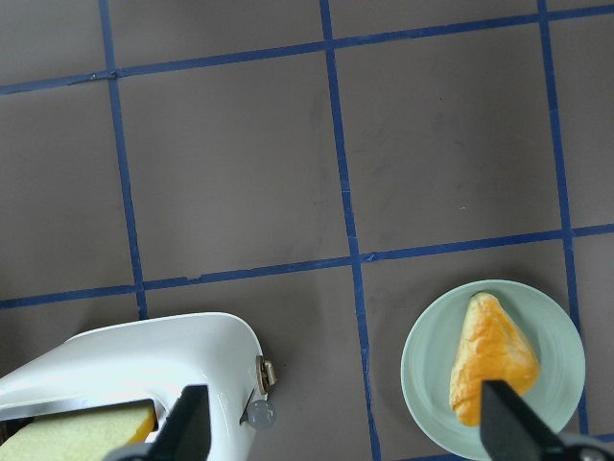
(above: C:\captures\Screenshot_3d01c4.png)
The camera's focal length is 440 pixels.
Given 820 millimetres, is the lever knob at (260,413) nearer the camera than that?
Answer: yes
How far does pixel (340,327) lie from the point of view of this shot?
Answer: about 504 millimetres
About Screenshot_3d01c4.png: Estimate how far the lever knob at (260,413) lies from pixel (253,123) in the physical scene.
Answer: about 299 millimetres
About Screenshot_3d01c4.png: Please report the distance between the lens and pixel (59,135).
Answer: about 495 millimetres
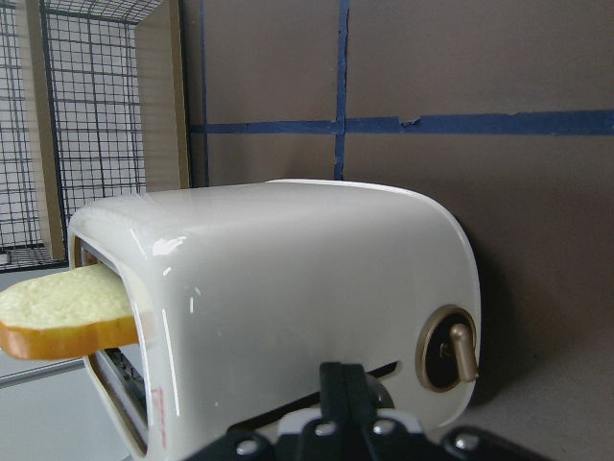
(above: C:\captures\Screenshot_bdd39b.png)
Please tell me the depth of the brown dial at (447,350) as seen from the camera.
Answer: about 199 millimetres
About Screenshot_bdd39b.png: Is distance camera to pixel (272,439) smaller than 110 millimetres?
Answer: no
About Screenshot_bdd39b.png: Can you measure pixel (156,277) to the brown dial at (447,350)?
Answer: about 129 millimetres
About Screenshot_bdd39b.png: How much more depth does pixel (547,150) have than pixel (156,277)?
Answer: about 42 millimetres
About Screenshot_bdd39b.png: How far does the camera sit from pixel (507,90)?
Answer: about 208 millimetres
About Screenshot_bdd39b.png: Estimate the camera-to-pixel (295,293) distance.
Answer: about 167 millimetres
